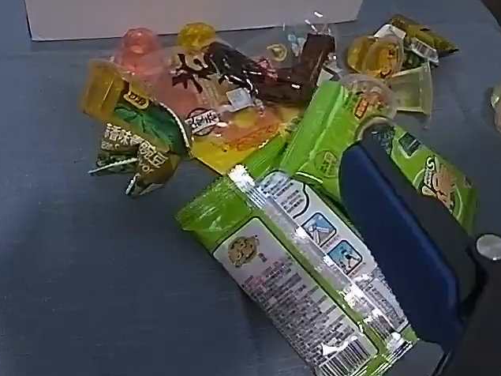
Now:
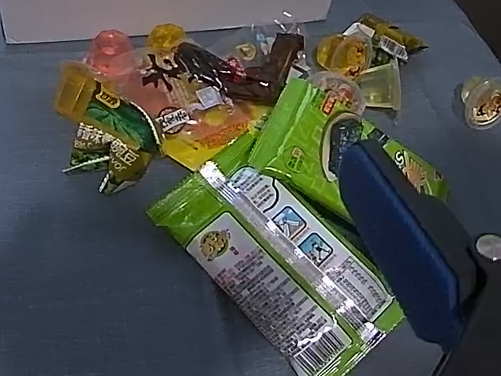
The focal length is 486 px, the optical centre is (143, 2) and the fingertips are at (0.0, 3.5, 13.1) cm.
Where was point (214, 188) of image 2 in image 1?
[243, 192]
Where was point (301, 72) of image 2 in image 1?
[332, 74]
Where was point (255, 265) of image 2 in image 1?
[283, 272]
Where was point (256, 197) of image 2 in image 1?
[286, 203]
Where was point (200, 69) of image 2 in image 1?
[230, 70]
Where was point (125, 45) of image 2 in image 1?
[153, 44]
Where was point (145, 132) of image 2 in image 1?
[174, 134]
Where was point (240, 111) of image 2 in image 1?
[271, 113]
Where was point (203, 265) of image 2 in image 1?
[230, 271]
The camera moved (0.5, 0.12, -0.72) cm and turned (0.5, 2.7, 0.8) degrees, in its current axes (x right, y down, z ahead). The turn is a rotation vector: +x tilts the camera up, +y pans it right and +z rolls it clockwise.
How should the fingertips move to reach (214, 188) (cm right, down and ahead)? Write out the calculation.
In image 1: (243, 192)
Lens distortion: too large to triangulate
Estimated depth ≈ 26.5 cm
Right of the camera ≈ 4.1 cm
Down from the camera ≈ 10.7 cm
From the fingertips = (right, down, depth) − fingertips = (4.1, 10.7, 26.5) − (0.0, 3.5, 13.1) = (4.1, 7.2, 13.4) cm
Would the fingertips close on that exact spot? no
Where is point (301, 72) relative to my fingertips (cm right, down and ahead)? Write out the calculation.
In image 1: (332, 74)
Lens distortion: too large to triangulate
Estimated depth ≈ 35.3 cm
Right of the camera ≈ 12.0 cm
Down from the camera ≈ 5.3 cm
From the fingertips = (right, down, depth) − fingertips = (12.0, 5.3, 35.3) − (0.0, 3.5, 13.1) = (12.0, 1.8, 22.2) cm
Would the fingertips close on that exact spot? no
